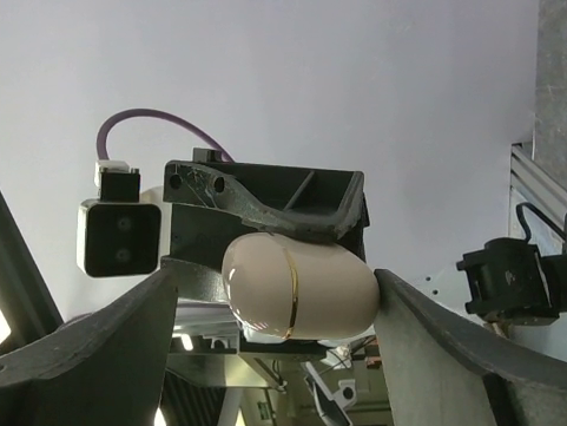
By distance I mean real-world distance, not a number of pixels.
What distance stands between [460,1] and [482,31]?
2.17 inches

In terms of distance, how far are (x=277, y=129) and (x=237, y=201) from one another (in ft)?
1.917

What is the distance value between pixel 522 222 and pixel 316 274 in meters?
0.555

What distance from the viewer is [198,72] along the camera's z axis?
732mm

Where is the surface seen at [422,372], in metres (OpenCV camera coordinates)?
(0.029, 0.033, 0.097)

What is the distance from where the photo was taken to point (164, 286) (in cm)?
12.7

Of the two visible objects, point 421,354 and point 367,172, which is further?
point 367,172

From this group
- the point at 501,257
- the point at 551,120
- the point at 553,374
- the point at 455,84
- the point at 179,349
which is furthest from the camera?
the point at 179,349

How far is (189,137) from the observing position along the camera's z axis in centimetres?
78.0

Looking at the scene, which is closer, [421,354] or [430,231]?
[421,354]

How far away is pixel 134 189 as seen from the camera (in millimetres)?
267

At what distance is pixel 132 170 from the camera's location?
0.882ft

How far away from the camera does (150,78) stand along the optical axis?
74.1cm

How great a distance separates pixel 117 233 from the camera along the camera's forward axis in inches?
10.06

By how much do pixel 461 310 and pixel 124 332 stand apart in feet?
1.501

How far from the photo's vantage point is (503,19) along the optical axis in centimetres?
66.1

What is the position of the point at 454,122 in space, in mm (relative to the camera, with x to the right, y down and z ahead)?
(274, -146, 736)

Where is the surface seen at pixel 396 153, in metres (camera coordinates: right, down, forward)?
(0.189, -0.098, 0.768)

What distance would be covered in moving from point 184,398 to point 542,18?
4.034 m

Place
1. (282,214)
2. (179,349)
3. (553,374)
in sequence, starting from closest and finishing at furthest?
(553,374) → (282,214) → (179,349)

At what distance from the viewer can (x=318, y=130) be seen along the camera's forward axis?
0.760 m

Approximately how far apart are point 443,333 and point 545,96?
63.0 centimetres
